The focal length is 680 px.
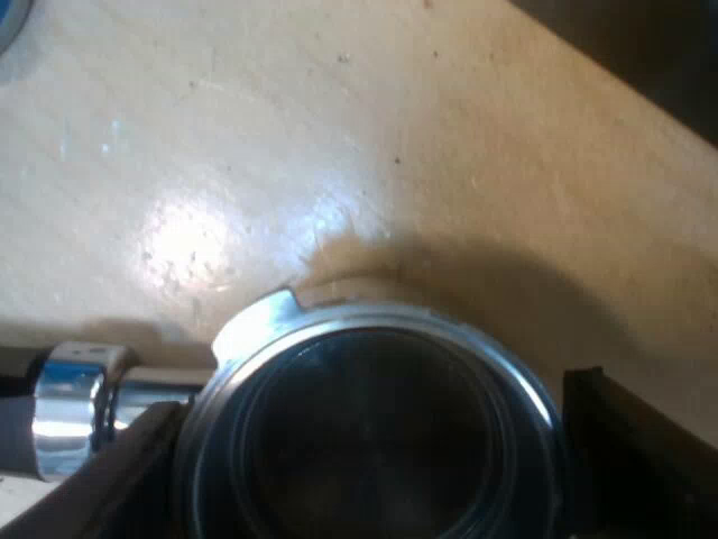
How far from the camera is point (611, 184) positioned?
0.126 m

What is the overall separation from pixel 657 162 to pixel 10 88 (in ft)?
0.398

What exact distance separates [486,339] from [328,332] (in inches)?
0.98

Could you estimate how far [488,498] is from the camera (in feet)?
0.403

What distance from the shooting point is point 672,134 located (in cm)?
12.3

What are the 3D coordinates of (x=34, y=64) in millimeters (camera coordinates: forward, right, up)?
(130, -63, 41)

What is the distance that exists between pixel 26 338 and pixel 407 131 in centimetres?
8.7

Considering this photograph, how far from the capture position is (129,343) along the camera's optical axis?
0.139 m

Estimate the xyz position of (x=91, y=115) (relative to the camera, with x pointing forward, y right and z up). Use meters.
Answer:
(0.131, -0.053, 0.032)

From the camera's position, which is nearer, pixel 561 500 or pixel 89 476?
pixel 89 476

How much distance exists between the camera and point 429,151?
0.418ft

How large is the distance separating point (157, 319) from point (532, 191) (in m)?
0.077

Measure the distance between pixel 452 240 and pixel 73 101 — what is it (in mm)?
76

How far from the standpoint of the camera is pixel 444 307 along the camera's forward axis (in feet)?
0.436

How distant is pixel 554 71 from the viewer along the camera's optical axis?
0.123 m

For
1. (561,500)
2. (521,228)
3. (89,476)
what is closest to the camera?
(89,476)

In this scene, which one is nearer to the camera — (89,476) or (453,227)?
(89,476)

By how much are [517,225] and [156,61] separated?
74 millimetres

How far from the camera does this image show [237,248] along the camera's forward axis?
5.27 inches

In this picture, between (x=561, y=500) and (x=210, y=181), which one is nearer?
(x=561, y=500)

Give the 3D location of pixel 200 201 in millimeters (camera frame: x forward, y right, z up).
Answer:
(133, -33, 16)

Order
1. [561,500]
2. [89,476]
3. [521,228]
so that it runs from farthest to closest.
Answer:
[521,228]
[561,500]
[89,476]

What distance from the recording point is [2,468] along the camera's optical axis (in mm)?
120
